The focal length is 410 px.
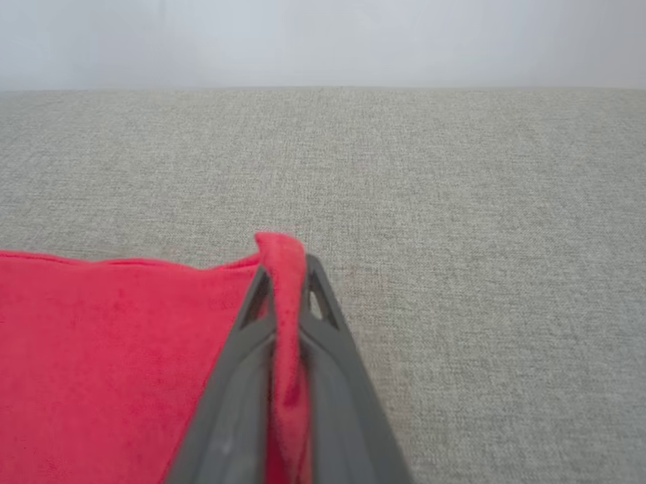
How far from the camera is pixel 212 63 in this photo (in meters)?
0.439

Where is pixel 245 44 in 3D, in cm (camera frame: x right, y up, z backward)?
(-8.0, 20.4, -42.4)

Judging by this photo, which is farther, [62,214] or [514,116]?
[514,116]

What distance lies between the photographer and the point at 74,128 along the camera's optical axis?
242 mm

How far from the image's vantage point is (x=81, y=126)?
9.61 inches

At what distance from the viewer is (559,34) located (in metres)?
0.406

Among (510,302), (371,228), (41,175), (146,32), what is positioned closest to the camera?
(510,302)

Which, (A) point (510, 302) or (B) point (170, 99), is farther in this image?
(B) point (170, 99)

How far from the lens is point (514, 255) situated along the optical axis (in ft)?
0.568

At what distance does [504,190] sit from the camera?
0.664 ft

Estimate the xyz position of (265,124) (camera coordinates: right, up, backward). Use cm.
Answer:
(-3.4, 7.0, -24.2)

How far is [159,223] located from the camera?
0.597 feet

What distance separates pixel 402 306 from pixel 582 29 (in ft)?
1.313

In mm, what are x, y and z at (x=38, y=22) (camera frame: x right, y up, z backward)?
(-297, 230, -411)

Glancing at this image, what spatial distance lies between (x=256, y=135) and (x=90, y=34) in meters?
0.320

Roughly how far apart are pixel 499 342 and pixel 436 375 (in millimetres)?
28

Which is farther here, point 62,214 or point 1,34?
point 1,34

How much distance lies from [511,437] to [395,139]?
0.528 feet

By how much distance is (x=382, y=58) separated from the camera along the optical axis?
429mm

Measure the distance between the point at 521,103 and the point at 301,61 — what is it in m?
0.245

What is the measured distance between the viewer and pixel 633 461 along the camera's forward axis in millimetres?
121

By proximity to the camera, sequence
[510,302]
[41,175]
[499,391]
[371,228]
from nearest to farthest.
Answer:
[499,391]
[510,302]
[371,228]
[41,175]

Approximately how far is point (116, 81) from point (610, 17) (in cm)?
51.0
